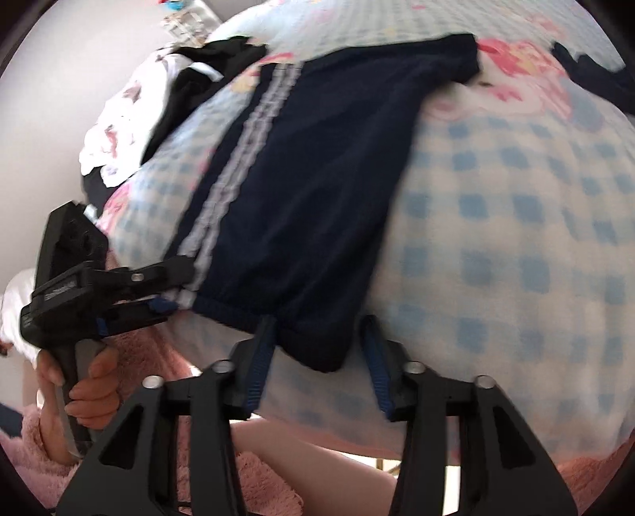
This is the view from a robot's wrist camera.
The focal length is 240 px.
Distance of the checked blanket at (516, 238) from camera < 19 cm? yes
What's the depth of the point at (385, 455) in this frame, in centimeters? 10.0 cm
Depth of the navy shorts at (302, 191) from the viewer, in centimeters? 13.6 cm
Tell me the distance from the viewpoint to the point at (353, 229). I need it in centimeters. 11.4 cm
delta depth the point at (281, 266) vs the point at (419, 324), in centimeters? 3.3 cm
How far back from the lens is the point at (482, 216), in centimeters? 9.1 cm
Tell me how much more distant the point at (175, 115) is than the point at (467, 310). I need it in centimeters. 23.8 cm
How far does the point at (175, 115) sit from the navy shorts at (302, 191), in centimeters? 37.1 cm
